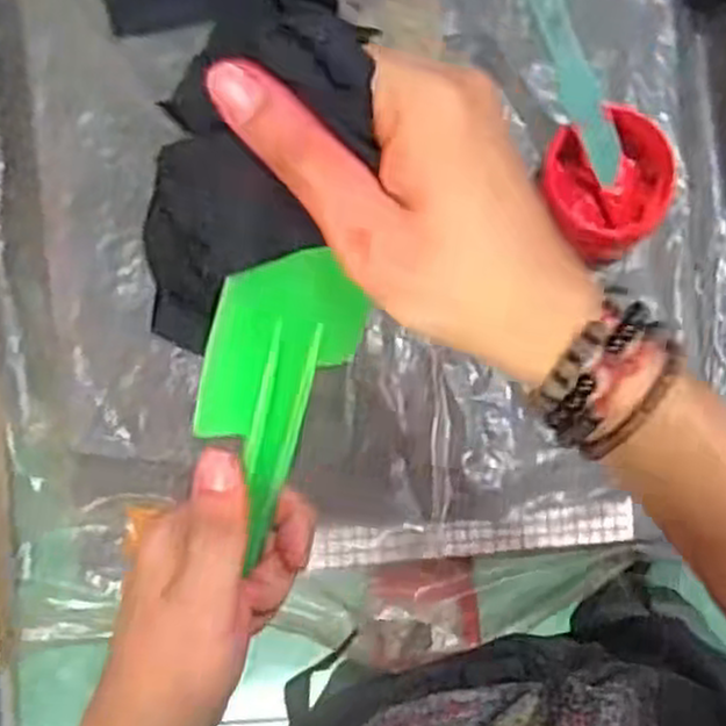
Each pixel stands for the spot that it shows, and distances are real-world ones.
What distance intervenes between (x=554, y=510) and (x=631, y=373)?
346mm

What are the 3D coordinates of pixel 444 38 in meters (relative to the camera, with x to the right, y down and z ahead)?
(0.067, -0.225, 0.689)

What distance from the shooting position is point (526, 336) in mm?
299

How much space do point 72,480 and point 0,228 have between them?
0.18 metres

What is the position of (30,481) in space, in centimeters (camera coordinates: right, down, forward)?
(-21.7, 8.7, 66.2)

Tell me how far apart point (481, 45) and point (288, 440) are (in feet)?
1.43

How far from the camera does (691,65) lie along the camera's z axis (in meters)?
0.68

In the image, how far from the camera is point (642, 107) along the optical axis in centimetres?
67.8

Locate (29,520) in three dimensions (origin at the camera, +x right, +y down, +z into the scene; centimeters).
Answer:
(-21.8, 11.4, 66.0)

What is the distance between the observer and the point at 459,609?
64.3cm

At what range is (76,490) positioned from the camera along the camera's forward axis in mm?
673

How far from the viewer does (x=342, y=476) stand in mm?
651

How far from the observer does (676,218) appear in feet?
2.16

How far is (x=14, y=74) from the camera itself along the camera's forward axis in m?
0.70

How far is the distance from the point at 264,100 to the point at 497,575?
439 mm

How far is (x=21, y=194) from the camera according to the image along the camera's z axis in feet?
2.28

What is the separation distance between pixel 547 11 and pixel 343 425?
0.30 meters
